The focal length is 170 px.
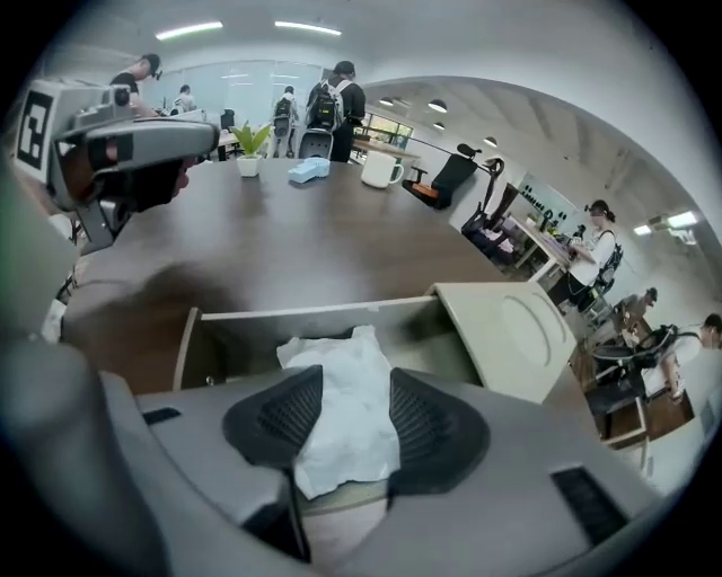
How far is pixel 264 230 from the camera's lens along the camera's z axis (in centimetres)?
22.8

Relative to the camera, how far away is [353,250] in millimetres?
243

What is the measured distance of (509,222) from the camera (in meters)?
1.407

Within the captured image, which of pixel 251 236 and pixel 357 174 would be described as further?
pixel 357 174

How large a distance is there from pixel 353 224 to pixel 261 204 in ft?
0.585

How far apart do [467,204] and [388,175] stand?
1.923 meters

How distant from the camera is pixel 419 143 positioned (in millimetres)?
2074

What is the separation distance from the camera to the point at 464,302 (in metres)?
0.122

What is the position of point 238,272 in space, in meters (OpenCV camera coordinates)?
(-0.139, -0.015, 0.172)

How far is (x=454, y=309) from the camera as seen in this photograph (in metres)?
0.114

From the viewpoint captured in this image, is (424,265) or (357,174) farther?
(357,174)

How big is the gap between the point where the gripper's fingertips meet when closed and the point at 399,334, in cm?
6.8

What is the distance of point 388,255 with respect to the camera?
10.09 inches

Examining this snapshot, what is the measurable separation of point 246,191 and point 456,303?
423 mm

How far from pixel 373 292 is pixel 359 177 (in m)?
0.475

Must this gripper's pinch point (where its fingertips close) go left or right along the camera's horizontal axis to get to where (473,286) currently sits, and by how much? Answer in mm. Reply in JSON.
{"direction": "right", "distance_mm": 112}

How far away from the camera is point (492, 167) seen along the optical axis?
3.577 feet

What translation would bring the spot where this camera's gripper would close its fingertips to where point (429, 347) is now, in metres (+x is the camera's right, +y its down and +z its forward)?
(0.076, 0.009, 0.047)

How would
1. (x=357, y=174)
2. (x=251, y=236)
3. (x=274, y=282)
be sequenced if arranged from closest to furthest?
(x=274, y=282)
(x=251, y=236)
(x=357, y=174)

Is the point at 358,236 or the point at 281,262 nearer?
the point at 281,262

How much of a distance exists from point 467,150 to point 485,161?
1.901 ft

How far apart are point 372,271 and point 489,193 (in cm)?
160.9

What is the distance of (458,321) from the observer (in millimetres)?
108

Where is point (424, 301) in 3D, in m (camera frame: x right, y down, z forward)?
(0.055, 0.014, 0.135)

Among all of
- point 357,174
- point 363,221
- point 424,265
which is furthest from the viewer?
point 357,174

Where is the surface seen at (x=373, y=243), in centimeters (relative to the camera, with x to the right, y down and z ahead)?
(2.5, -6.5, 26.6)
